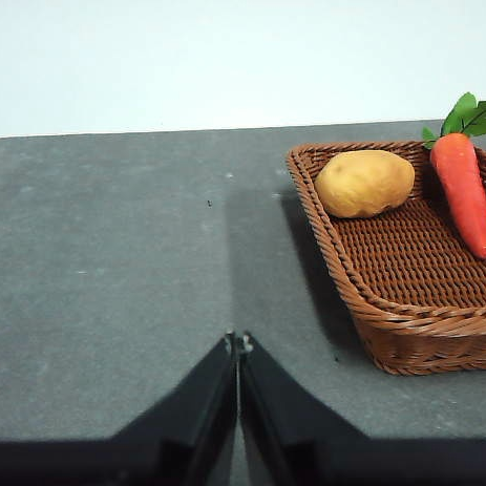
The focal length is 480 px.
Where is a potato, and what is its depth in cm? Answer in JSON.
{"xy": [361, 183], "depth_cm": 42.5}
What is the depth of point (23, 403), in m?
0.281
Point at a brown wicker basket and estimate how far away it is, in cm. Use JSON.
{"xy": [434, 308], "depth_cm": 24.4}
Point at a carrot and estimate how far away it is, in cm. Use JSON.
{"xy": [452, 153], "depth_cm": 44.5}
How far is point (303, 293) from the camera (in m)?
0.371
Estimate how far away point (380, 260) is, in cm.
39.1
